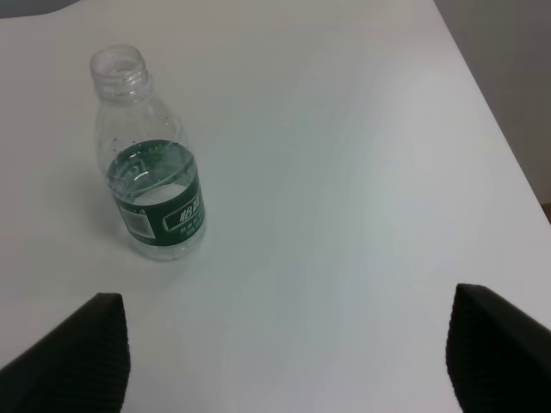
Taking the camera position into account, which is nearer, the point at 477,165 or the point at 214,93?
the point at 477,165

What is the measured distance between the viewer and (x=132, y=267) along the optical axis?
1.270 feet

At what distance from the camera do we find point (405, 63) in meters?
0.526

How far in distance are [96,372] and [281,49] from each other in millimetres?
489

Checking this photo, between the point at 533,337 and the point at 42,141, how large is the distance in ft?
1.506

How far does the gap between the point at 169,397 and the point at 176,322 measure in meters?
0.051

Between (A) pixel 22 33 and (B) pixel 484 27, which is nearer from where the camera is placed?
(A) pixel 22 33

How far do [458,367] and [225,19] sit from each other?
531 millimetres

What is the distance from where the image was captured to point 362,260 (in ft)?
1.271

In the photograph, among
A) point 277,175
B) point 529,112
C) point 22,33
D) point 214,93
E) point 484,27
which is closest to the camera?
point 277,175

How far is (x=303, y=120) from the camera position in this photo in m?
0.479

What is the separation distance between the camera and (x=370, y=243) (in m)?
0.396

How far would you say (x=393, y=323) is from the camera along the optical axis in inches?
14.03

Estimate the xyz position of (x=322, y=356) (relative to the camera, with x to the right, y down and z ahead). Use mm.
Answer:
(32, 97, 343)

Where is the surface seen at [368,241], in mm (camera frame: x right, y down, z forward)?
(72, 24, 397)

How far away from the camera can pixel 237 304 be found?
36.7cm

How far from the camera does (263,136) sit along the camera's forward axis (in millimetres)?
468
